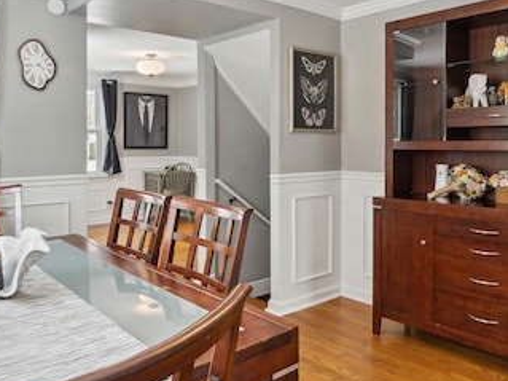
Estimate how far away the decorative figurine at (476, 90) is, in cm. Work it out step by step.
Edges: (476, 72), (477, 107)
Real size ≈ 21.4 cm
Size in pixels = √((477 - 476)² + (107 - 72)²) = 35 px
Focal length ≈ 480 px
Depth = focal length · real size / size in pixels = 480 · 21.4 / 35 = 293.5 cm
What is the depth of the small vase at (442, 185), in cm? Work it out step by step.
Edges: (447, 164), (438, 202)
Real size ≈ 25.4 cm
Size in pixels = √((447 - 438)² + (202 - 164)²) = 39 px
Depth = focal length · real size / size in pixels = 480 · 25.4 / 39 = 312.6 cm
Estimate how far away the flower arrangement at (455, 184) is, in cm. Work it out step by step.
Edges: (428, 193), (485, 194)
Real size ≈ 34.6 cm
Size in pixels = √((485 - 428)² + (194 - 193)²) = 57 px
Depth = focal length · real size / size in pixels = 480 · 34.6 / 57 = 291.4 cm
